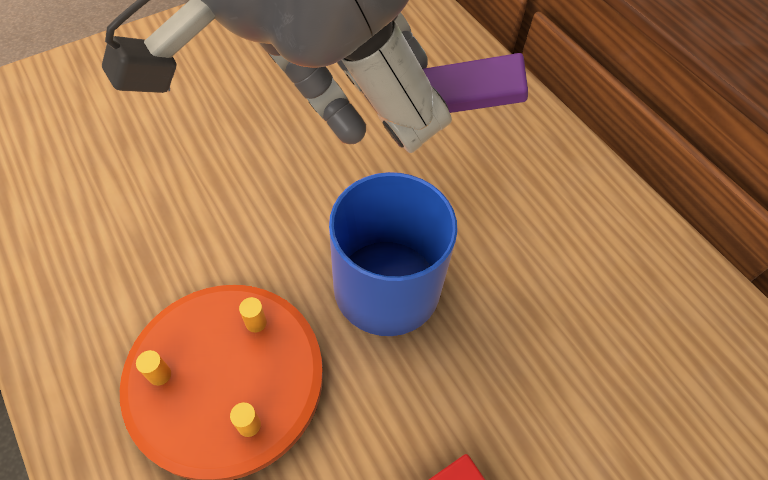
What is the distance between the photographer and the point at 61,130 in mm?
693

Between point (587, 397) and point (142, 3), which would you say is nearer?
point (142, 3)

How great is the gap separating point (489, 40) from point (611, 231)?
32.3 cm

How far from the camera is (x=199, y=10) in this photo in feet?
0.836

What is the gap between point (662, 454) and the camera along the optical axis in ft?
1.738

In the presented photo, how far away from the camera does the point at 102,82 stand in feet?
2.410

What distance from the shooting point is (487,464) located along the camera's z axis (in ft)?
1.703

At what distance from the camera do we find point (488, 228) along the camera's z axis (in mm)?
647

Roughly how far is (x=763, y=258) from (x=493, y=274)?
0.982 feet

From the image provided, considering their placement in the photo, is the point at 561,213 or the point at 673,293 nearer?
the point at 673,293

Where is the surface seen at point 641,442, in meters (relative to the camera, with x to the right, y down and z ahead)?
(0.234, 0.184, 0.534)

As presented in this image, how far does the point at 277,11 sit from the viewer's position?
241mm

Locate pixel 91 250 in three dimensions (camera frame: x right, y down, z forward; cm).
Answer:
(-30.5, 1.1, 61.2)

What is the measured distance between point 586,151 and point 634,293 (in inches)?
7.48

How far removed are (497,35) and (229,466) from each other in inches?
26.60

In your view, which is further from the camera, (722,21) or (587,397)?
(722,21)

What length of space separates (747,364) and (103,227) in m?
0.673

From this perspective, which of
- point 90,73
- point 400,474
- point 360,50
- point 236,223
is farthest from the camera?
point 90,73

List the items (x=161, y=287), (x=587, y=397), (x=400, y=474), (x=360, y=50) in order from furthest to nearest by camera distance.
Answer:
(x=161, y=287) > (x=587, y=397) > (x=400, y=474) > (x=360, y=50)

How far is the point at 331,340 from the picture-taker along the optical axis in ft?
1.878

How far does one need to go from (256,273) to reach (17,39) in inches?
66.84

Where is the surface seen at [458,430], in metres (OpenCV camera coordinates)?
(0.068, 0.173, 0.533)

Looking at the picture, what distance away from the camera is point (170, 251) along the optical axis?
2.020 ft
